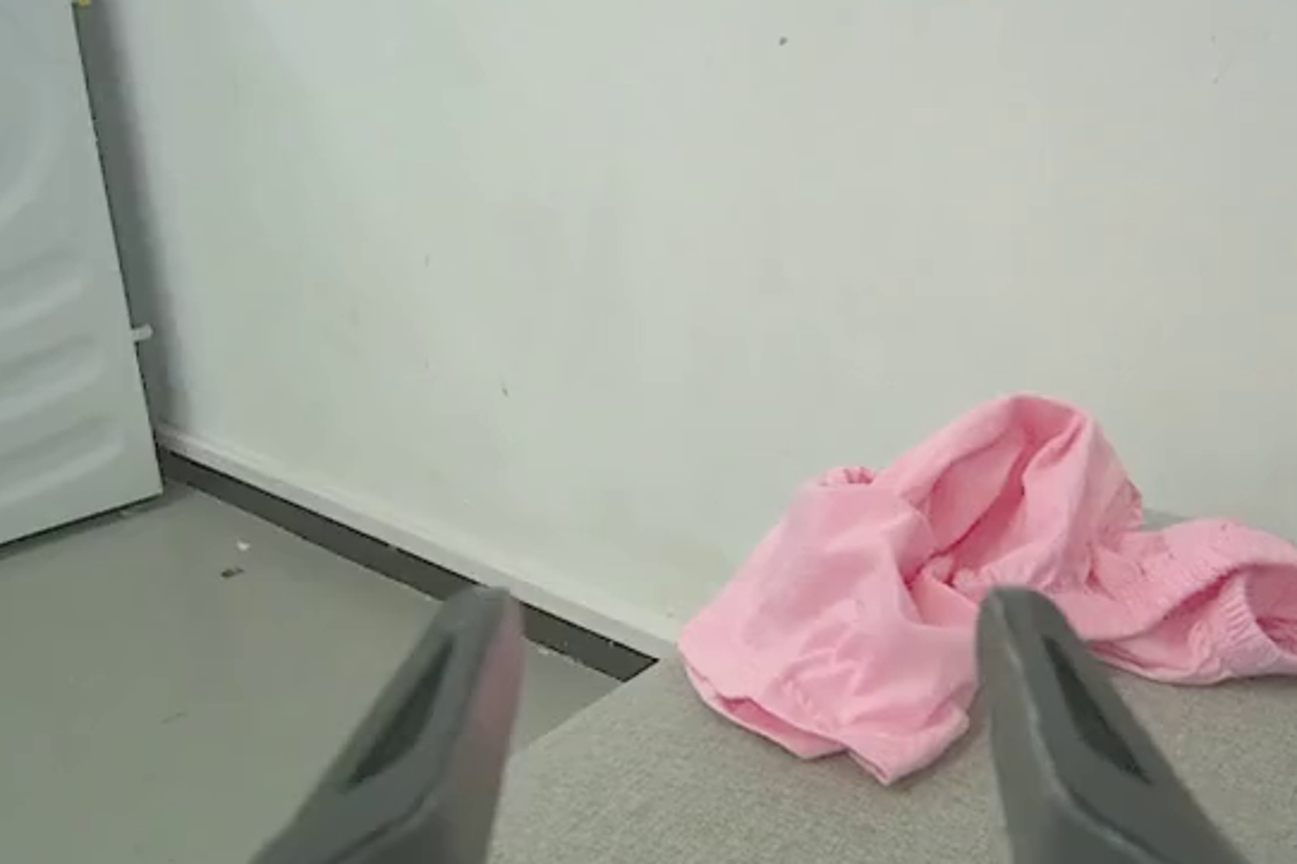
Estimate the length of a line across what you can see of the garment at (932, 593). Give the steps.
Actual span ≈ 20.5 cm
Opposite edges: (682, 657), (1218, 522)
Span in the image = √((1218 - 682)² + (657 - 522)²) = 553 px
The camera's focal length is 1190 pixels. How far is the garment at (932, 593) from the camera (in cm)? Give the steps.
Depth = focal length × actual span / span in the image = 1190 × 20.5 / 553 = 44.1 cm
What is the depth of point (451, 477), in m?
1.205
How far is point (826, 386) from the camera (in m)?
0.884
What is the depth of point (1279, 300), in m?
0.672
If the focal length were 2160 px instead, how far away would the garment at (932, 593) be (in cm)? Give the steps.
Depth = focal length × actual span / span in the image = 2160 × 20.5 / 553 = 80.1 cm
